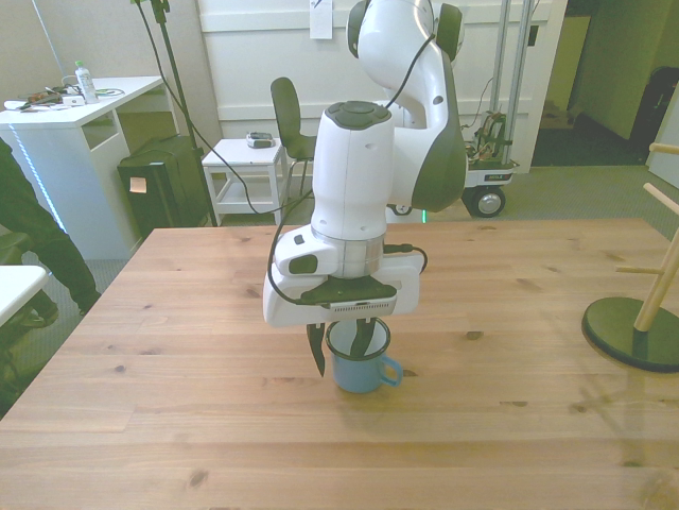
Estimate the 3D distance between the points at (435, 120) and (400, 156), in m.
0.088
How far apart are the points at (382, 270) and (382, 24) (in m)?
0.353
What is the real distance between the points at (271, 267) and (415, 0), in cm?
44.8
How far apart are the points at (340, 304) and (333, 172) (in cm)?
17.2
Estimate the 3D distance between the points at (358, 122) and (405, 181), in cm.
11.3
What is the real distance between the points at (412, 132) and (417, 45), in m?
0.163
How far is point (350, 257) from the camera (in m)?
0.459
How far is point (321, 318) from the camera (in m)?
0.528
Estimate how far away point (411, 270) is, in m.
0.517
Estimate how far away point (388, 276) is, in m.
0.514
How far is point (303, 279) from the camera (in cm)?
47.8
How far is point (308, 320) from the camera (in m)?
0.524
